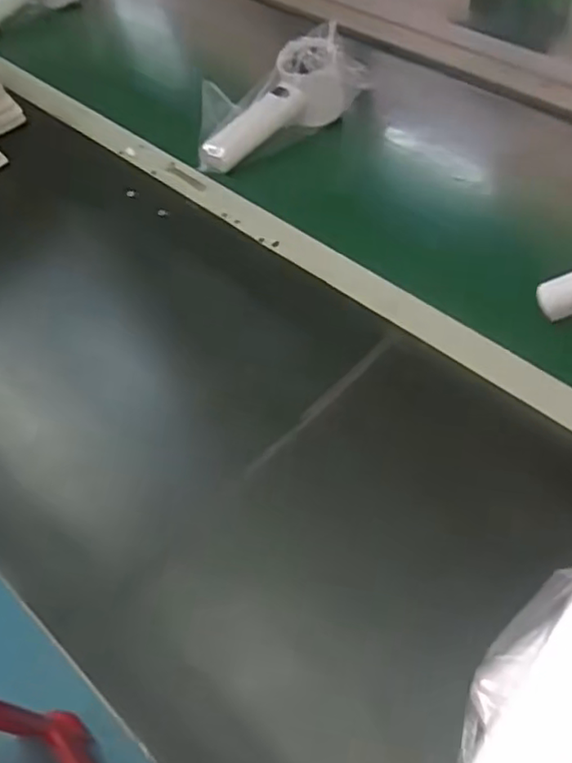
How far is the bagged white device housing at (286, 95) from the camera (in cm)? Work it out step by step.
Opposite edges: (198, 150), (366, 68)
Actual size ≈ 17.9 cm
Apparent size = √((366 - 198)² + (150 - 68)²) = 187 px
Focal length ≈ 640 px
Depth = focal length × actual size / apparent size = 640 × 17.9 / 187 = 61.3 cm
